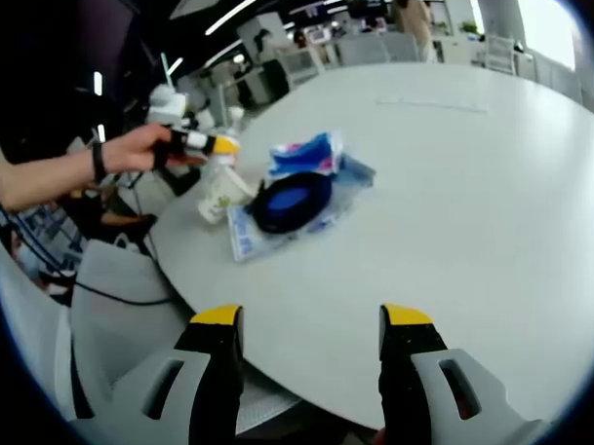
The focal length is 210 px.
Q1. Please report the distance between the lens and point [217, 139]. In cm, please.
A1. 31.7 cm.

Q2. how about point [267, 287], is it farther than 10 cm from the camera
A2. Yep.

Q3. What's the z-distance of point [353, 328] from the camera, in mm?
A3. 165 mm.

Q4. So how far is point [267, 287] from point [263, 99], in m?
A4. 4.021 m.

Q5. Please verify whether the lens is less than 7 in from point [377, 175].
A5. Nope.

